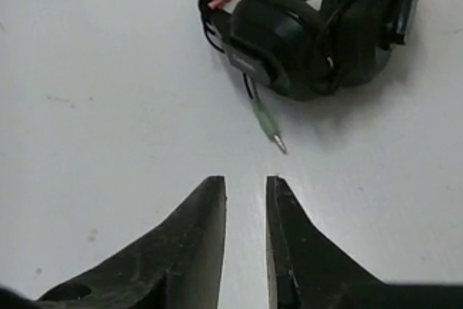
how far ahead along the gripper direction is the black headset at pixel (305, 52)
Around 7.1in forward.
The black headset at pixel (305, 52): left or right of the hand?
Right, I think.
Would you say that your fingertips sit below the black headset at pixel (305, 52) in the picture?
Yes.
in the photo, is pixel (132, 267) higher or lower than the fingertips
Pixel (132, 267) is lower in the photo.
